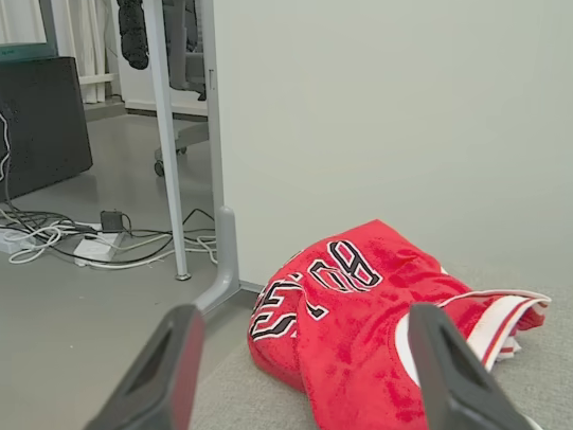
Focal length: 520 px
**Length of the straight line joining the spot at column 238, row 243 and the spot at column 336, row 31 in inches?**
18.1in

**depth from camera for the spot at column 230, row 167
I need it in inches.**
40.5in

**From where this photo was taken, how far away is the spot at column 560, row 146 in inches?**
29.4in

